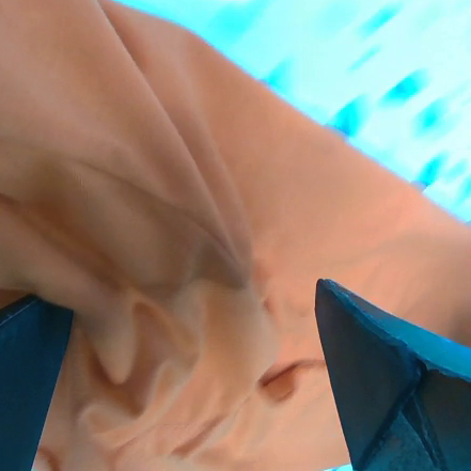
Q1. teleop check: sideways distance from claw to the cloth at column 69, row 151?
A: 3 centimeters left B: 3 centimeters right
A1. A: 3 centimeters left

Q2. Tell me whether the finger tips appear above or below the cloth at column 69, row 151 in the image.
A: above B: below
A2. B: below

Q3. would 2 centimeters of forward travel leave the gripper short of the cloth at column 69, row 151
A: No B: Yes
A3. A: No

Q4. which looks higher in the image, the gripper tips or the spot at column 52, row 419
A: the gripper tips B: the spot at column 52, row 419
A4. A: the gripper tips

